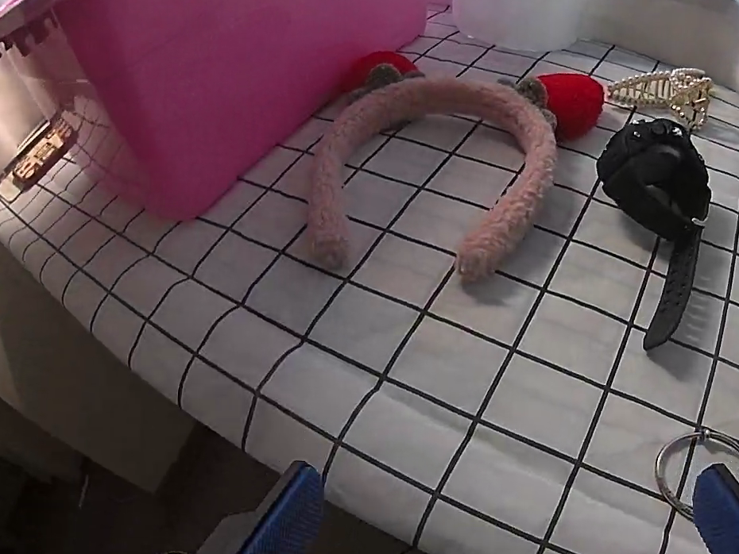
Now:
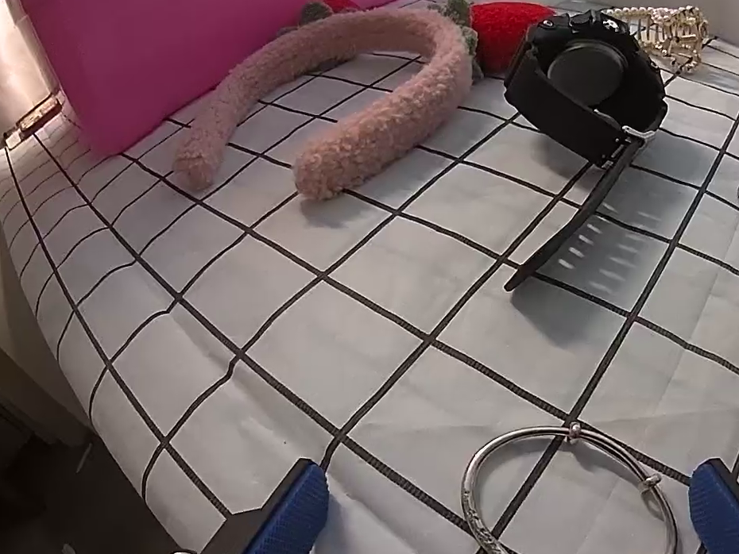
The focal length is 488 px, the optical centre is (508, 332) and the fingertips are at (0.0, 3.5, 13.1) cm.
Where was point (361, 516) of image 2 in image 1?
[603, 507]
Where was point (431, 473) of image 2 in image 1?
[637, 473]
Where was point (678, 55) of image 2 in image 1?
[690, 114]
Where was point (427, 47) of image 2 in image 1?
[507, 123]
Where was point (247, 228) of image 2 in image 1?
[421, 309]
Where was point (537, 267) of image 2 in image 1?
[669, 335]
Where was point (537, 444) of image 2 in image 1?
[685, 444]
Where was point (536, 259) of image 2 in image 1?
[662, 328]
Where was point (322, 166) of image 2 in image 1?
[488, 259]
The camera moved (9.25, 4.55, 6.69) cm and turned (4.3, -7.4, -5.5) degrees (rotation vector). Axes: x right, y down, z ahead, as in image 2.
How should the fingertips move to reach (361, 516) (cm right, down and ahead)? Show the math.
Match in image 1: (603, 507)
Lens distortion: large, but it mostly cancels out here
With the camera's turn undone = (603, 507) rotated by (-4.3, 7.4, 5.5) degrees = (654, 568)
Shift in x = 654 − 361 = 293 px
Pixels from centre = 654 − 508 = 146 px
Depth = (focal length × move right − pixels from centre × move ahead) / shift = (488 × 9.25 − 146 × 6.69) / 293 = (4514 − 976.74) / 293 = 3537.26 / 293 = 12.1 cm
Right of the camera ≈ -3.9 cm
Down from the camera ≈ 4.9 cm
From the fingertips = (right, down, depth) − fingertips = (-3.9, 4.9, 12.1) − (0.0, 3.5, 13.1) = (-3.9, 1.4, -1.0) cm
Between the fingers? maybe
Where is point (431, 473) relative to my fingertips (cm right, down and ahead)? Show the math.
Match in image 1: (637, 473)
Lens distortion: small
With the camera's turn undone = (637, 473) rotated by (-4.3, 7.4, 5.5) degrees = (694, 537)
Shift in x = 694 − 431 = 263 px
Pixels from centre = 694 − 508 = 186 px
Depth = (focal length × move right − pixels from centre × move ahead) / shift = (488 × 9.25 − 186 × 6.69) / 263 = (4514 − 1244.34) / 263 = 3269.66 / 263 = 12.4 cm
Right of the camera ≈ -2.1 cm
Down from the camera ≈ 3.7 cm
From the fingertips = (right, down, depth) − fingertips = (-2.1, 3.7, 12.4) − (0.0, 3.5, 13.1) = (-2.1, 0.2, -0.7) cm
Between the fingers? maybe
